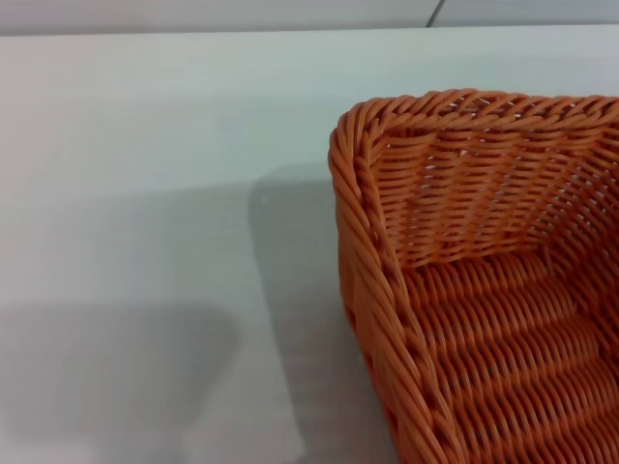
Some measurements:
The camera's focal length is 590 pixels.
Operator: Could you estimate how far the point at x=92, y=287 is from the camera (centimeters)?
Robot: The estimated depth of the point at x=92, y=287 from the camera is 27.8 centimeters.
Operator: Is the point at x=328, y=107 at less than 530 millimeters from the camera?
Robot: Yes.
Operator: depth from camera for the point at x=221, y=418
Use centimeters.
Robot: The range from the camera to the point at x=221, y=418 is 26.3 centimeters.
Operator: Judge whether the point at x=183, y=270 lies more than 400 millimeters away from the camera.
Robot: No.
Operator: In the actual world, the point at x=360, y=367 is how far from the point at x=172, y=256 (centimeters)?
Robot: The estimated distance from the point at x=172, y=256 to the point at x=360, y=367 is 10.9 centimeters.
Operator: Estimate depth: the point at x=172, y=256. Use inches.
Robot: From the viewpoint of this photo, the point at x=172, y=256 is 11.7 inches away.
